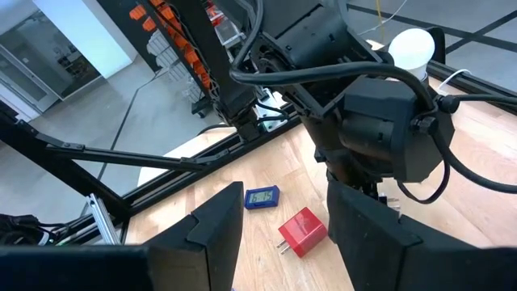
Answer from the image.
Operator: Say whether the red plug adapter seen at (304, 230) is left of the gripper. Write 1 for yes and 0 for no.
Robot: 0
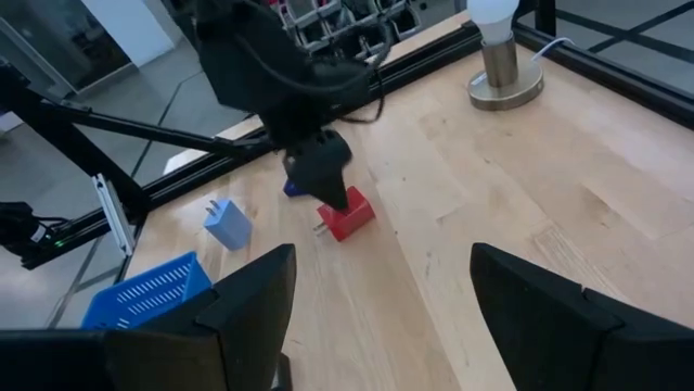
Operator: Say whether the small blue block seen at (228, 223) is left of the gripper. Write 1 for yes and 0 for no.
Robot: 1
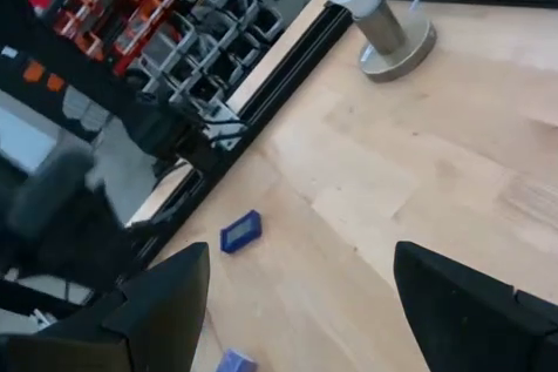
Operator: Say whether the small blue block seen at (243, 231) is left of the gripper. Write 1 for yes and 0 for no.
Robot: 1
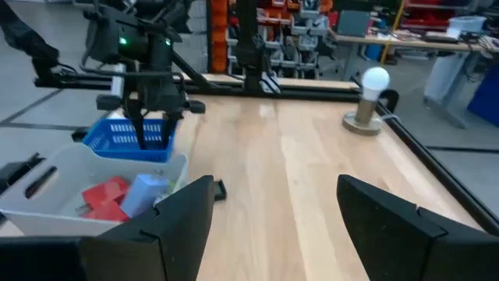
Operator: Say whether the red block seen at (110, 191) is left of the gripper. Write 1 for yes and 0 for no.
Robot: 1
